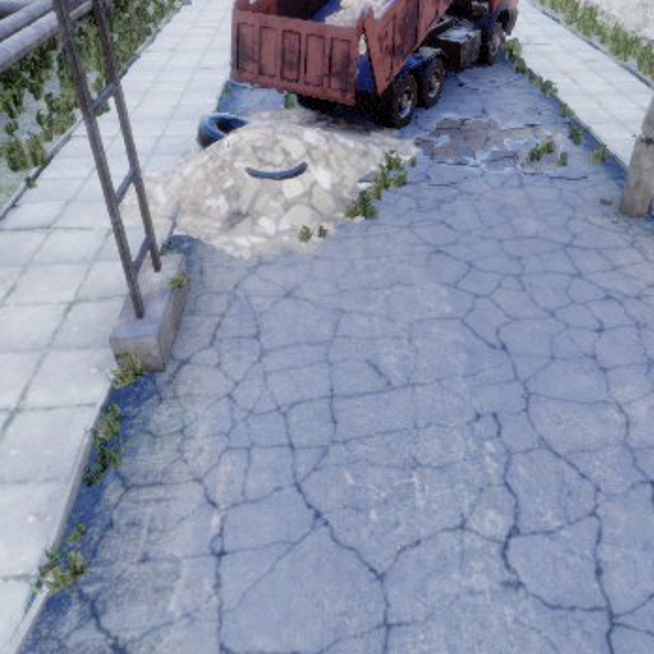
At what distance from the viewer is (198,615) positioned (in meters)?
5.81

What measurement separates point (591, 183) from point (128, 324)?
8.90m

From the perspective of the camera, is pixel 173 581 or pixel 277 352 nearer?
pixel 173 581

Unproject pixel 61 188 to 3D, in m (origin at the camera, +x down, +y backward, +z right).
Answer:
(-2.75, -11.87, -5.10)

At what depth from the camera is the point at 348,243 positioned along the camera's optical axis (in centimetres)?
1003

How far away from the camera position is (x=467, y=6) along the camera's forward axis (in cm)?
1588

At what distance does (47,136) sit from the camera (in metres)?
13.5

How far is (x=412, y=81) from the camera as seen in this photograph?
514 inches

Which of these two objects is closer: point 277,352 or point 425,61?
point 277,352

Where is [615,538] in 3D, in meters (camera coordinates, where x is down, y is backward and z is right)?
(1.99, -6.00, 2.81)

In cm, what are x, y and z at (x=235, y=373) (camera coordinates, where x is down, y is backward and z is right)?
(51, -794, -111)

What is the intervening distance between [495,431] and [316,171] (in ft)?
19.7

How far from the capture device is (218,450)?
23.2 ft

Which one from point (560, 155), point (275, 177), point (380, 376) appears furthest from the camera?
point (560, 155)

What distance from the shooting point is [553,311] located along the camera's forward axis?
849 centimetres

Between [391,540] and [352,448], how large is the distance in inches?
44.3

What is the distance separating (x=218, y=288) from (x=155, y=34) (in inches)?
601

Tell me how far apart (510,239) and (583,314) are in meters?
2.07

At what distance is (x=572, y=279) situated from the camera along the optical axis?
902 cm

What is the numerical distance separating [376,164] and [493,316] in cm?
500

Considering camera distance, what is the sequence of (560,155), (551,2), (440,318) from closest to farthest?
(440,318)
(560,155)
(551,2)

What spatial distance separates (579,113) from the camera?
14.0m

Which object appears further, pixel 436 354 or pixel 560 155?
pixel 560 155
